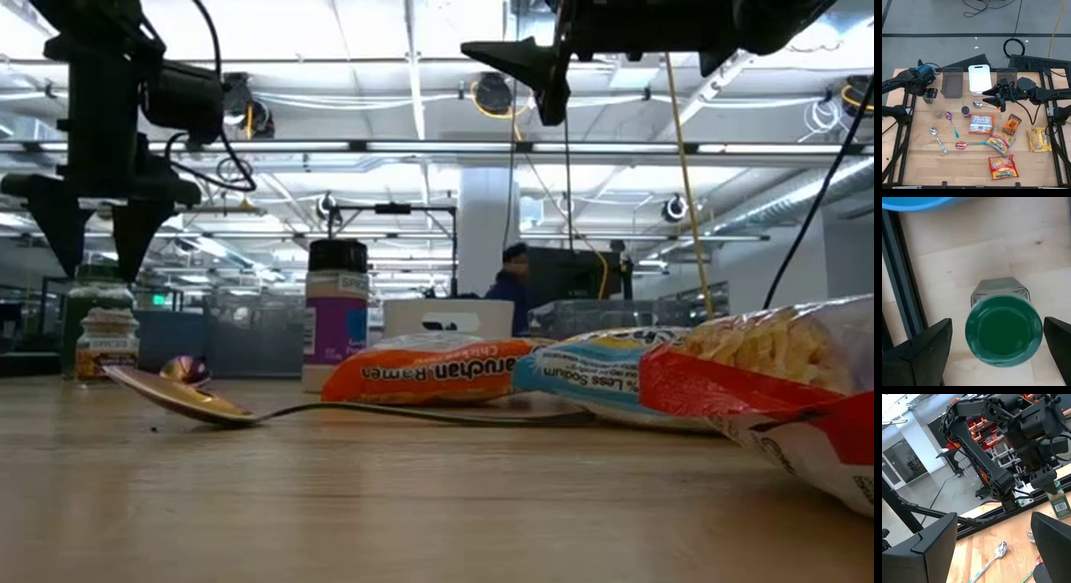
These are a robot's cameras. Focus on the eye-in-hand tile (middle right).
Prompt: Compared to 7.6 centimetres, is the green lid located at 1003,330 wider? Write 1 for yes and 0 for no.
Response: 0

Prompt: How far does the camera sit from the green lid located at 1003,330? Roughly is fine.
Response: 9 centimetres

